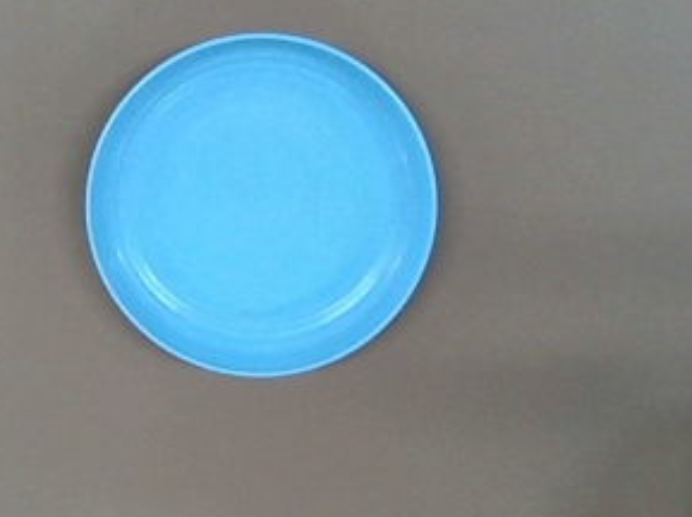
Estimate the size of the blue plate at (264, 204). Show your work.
Physical size ≈ 20.1 cm
Edge pixels: (85, 205), (439, 205)
Apparent size = 439 - 85 = 354 px
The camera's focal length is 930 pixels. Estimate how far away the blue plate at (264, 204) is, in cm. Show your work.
Distance = focal length × physical size / apparent size = 930 × 20.1 / 354 = 52.8 cm
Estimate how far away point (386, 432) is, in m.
0.58
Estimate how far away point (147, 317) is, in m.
0.55
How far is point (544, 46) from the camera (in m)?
0.51
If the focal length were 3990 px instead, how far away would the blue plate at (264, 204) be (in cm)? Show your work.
Distance = focal length × physical size / apparent size = 3990 × 20.1 / 354 = 226.6 cm
